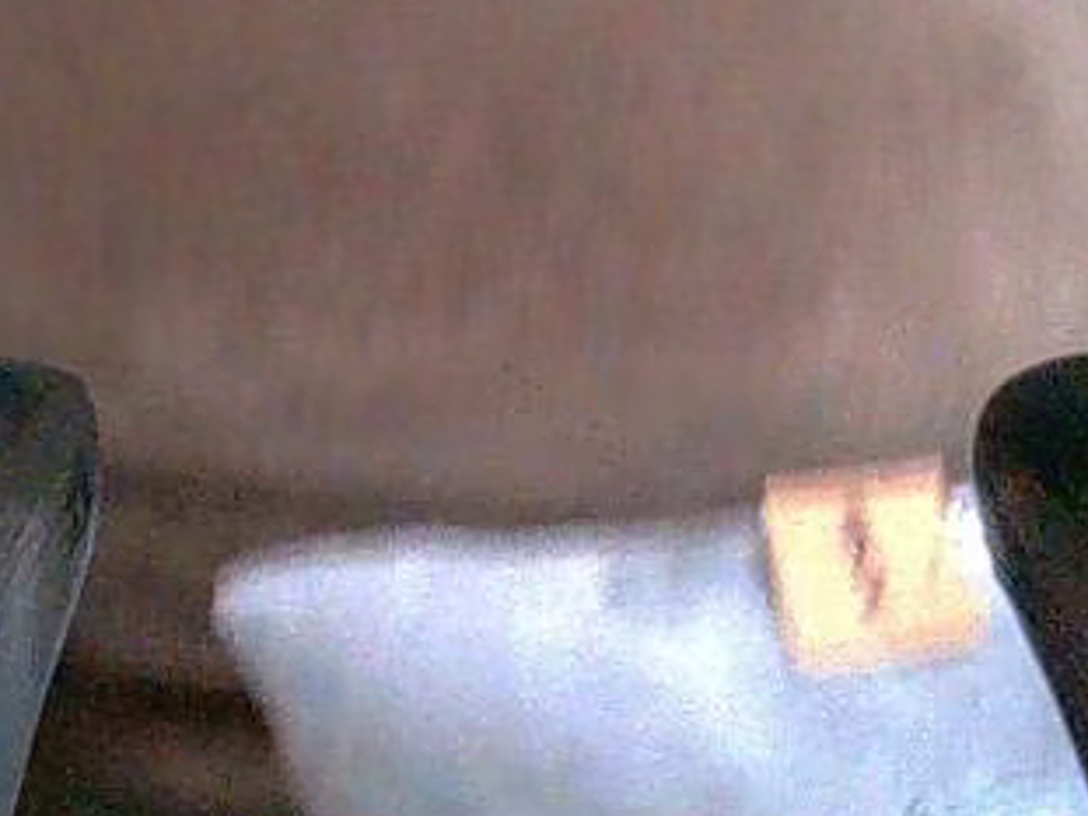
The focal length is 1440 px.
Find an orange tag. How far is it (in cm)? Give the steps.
Pixel: (869, 590)
Edge pixels: (857, 471), (888, 661)
Size in pixels = √((888 - 857)² + (661 - 471)²) = 193 px
Actual size ≈ 5.0 cm
Depth = focal length · actual size / size in pixels = 1440 · 5.0 / 193 = 37.3 cm
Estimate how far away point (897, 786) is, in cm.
35.9
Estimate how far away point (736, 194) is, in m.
0.464
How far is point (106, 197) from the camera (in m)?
0.423
